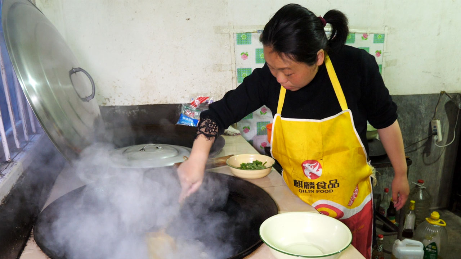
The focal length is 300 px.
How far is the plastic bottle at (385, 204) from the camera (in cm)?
308.2
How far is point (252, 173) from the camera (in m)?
1.608
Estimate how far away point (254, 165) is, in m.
1.598
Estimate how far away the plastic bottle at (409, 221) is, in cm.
287.5
